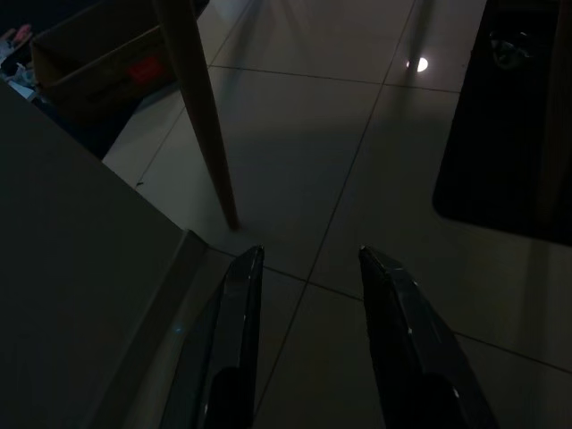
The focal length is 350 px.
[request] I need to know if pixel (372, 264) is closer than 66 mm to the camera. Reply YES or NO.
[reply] NO
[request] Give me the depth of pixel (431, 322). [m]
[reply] 0.077 m
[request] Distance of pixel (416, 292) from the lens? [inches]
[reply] 3.3 in
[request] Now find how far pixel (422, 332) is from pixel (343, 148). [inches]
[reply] 33.3 in
